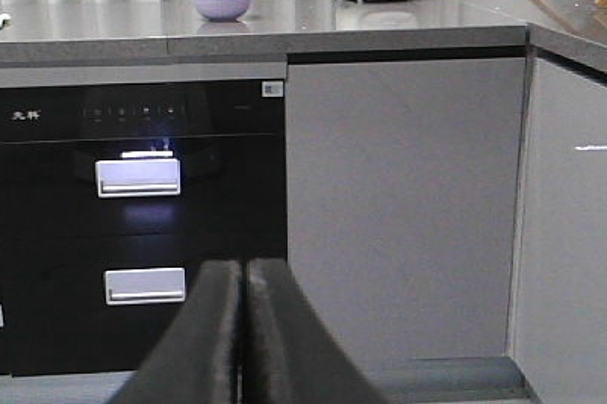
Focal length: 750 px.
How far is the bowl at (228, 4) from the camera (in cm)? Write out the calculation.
True span ≈ 11.2 cm
Opposite edges: (194, 4), (249, 4)
Span in the image = 249 - 194 = 55 px
Distance from the camera = focal length · true span / span in the image = 750 · 11.2 / 55 = 152.7 cm
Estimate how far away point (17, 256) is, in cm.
151.0
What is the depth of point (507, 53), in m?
1.432
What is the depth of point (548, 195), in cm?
137.1
